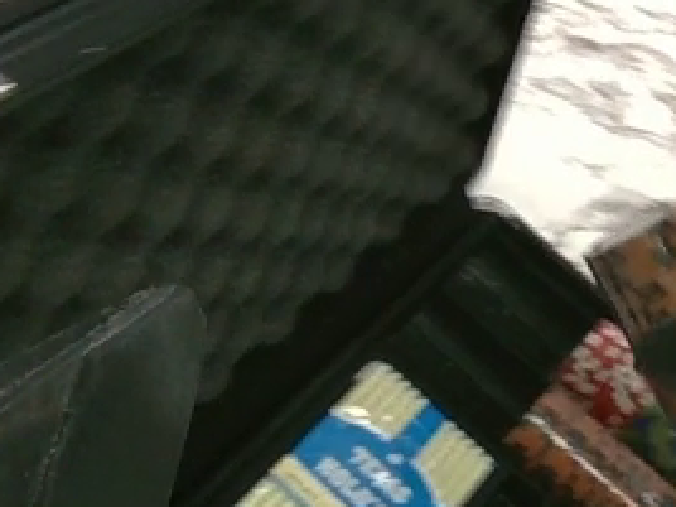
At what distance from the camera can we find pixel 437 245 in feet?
1.48

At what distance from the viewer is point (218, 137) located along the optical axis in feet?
0.94

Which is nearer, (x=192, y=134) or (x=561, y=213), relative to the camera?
(x=192, y=134)

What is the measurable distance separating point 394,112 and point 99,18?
6.91 inches

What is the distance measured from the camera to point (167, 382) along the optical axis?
0.14m

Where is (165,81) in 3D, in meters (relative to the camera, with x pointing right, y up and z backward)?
(-0.042, 0.043, -0.254)

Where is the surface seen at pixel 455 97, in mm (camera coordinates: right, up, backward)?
(49, 66, -411)

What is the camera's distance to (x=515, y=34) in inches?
15.99

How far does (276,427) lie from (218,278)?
7.8 cm

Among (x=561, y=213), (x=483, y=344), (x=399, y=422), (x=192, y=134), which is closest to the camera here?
(x=192, y=134)

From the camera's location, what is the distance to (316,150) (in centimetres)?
34.1

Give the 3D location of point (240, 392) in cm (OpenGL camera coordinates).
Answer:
(-3.5, -5.2, -39.1)

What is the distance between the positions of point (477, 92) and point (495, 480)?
0.17 meters

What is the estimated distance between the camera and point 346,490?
1.301 feet

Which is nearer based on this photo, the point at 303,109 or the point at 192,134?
the point at 192,134

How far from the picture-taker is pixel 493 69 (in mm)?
419

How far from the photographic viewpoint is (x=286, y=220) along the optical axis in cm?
35.3

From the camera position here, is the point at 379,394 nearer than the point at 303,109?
No

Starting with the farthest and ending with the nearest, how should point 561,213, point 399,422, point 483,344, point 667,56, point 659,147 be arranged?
1. point 667,56
2. point 659,147
3. point 561,213
4. point 483,344
5. point 399,422

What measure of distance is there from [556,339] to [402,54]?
0.18 m

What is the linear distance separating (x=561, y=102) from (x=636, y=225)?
0.25 meters

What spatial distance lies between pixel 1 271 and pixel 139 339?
0.13 meters

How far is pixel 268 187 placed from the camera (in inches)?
13.04
